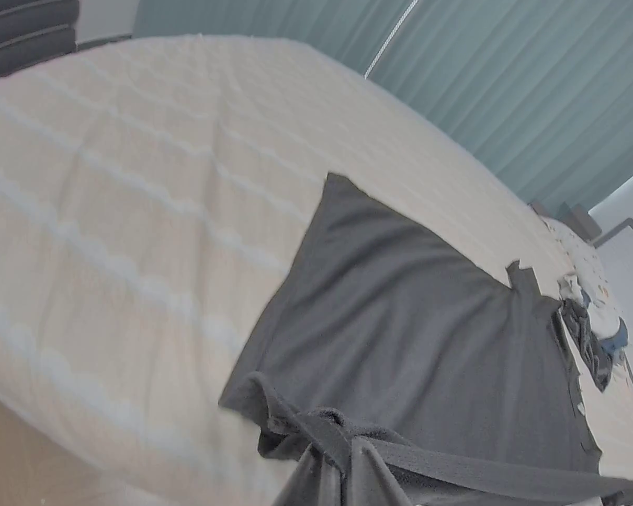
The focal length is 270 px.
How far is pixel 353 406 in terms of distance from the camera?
0.166 meters

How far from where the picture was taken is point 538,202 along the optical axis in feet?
5.038

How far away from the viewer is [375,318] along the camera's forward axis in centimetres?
23.1

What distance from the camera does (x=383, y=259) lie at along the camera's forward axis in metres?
0.290

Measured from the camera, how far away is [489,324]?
1.032ft

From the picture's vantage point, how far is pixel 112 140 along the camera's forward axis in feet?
0.785

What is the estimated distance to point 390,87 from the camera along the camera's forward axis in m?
1.415

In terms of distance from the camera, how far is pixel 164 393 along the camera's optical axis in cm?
13.1

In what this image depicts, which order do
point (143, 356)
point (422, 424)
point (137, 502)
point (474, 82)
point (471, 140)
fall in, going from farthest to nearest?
point (471, 140) > point (474, 82) > point (422, 424) > point (143, 356) > point (137, 502)

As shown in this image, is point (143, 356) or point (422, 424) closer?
point (143, 356)

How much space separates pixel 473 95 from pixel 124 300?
69.24 inches

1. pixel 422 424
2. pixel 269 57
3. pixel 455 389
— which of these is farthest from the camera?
pixel 269 57

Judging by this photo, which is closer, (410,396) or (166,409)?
(166,409)

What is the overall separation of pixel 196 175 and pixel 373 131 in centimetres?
46.8

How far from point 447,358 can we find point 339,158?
0.322 m

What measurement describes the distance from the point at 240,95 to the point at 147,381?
449mm

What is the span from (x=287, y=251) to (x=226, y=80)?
39.9 cm

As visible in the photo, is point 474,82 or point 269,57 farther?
point 474,82

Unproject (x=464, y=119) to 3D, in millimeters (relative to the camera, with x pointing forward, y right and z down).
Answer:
(1387, 823, -801)

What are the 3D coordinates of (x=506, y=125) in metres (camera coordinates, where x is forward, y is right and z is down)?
(1.322, 1.065, -0.788)

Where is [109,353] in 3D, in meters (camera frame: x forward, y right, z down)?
(0.131, -0.122, 0.053)

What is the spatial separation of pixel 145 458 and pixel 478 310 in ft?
1.252

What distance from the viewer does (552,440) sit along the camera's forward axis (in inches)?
8.99
